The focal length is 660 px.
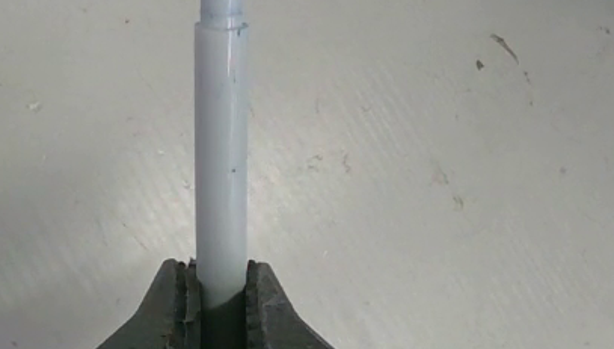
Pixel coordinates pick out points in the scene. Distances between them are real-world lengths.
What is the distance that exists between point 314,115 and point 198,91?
156 mm

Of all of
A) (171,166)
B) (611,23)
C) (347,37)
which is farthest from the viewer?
(611,23)

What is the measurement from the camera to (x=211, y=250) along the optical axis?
116 mm

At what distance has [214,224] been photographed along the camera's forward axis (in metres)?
0.114

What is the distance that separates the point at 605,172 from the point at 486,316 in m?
0.089

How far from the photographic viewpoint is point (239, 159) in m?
0.111

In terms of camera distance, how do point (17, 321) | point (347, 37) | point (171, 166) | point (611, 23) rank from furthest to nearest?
point (611, 23), point (347, 37), point (171, 166), point (17, 321)

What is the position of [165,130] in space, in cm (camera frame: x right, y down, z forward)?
(-5.3, -1.6, 24.0)

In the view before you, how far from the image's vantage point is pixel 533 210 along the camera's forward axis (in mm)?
292

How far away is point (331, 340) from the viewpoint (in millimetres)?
253

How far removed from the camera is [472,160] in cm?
28.4

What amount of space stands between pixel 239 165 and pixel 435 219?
0.578 ft

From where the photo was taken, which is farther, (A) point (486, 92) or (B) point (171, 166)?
(A) point (486, 92)

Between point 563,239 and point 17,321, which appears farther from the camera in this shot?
point 563,239

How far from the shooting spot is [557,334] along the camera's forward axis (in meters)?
0.289

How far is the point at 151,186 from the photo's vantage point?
0.235 m

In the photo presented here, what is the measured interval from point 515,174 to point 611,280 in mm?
66

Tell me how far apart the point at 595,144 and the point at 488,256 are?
0.248ft

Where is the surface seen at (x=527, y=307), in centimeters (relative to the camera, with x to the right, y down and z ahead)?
(9.2, 5.6, 28.6)

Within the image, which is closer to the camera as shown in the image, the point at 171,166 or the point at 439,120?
the point at 171,166

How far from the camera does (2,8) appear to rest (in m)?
0.224

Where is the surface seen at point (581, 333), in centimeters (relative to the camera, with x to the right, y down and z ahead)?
(11.7, 6.8, 29.4)

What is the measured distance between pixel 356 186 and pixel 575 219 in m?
0.104
